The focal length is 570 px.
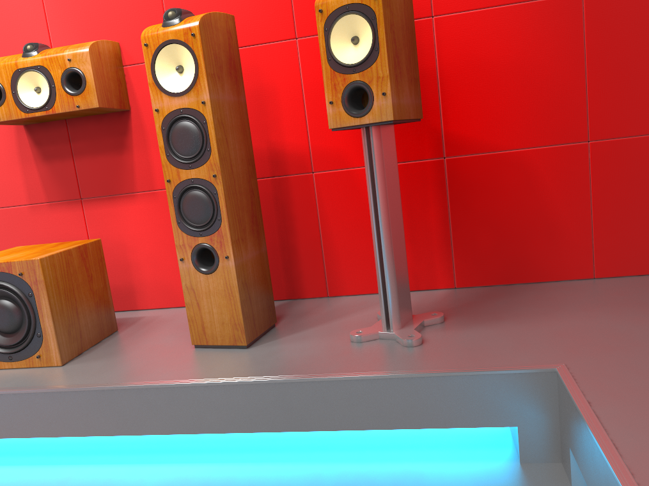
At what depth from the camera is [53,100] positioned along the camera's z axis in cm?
207

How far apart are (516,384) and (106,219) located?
1758 mm

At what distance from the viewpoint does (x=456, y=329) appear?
5.69 ft

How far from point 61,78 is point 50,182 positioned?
52 centimetres

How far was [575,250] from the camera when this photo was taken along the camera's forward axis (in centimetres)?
208

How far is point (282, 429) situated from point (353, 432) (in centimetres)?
26

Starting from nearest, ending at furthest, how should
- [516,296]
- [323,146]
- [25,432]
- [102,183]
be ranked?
[25,432], [516,296], [323,146], [102,183]

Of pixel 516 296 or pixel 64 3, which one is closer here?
pixel 516 296

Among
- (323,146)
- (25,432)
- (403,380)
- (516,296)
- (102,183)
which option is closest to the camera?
(403,380)

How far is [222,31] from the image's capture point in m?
1.74

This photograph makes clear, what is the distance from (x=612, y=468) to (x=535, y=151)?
1.31 m

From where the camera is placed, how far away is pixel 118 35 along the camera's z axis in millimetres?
2221

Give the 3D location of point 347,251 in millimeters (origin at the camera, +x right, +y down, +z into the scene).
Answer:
(90, 33, 2225)

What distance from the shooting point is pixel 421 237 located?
2.16 meters

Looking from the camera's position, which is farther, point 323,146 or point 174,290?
point 174,290

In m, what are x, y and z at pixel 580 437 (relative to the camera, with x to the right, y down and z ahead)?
(0.53, 0.41, 1.18)

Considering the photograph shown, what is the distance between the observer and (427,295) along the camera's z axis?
2134 mm

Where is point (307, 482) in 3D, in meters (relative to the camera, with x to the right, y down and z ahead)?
(-0.04, 0.62, 1.47)

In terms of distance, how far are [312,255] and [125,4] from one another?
3.99 ft

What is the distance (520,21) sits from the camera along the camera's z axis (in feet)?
6.45

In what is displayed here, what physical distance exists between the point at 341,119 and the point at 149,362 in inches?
37.4

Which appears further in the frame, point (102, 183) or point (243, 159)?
point (102, 183)

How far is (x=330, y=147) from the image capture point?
2.16 m
